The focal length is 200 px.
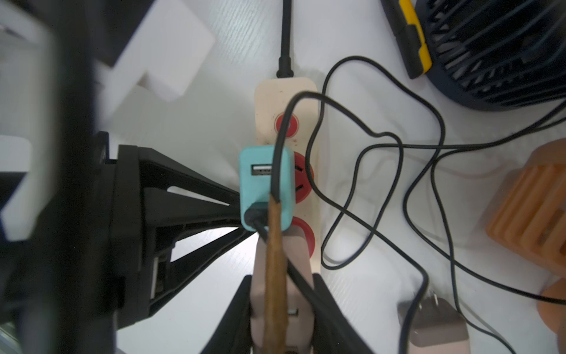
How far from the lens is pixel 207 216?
3.97 inches

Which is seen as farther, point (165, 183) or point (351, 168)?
point (351, 168)

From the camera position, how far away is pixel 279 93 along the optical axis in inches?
5.52

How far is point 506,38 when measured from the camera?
0.353ft

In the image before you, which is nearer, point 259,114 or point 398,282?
point 259,114

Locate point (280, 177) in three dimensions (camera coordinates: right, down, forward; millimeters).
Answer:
(0, 2, 91)

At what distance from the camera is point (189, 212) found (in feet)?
0.308

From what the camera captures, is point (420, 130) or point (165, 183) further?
point (420, 130)

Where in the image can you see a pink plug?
(298, 254)

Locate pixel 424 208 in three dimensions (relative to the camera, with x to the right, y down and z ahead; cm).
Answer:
(12.3, 2.8, 16.8)

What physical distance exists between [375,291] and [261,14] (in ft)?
0.799

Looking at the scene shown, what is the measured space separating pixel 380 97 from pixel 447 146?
0.065m

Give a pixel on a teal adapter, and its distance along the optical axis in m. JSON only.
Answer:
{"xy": [260, 183], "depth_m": 0.096}

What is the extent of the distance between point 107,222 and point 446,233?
228 mm

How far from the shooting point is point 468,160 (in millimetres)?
163

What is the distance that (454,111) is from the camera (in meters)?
0.161

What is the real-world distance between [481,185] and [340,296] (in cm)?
14.8

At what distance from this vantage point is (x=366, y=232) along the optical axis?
17.3cm

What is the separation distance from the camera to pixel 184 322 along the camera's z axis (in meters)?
0.192
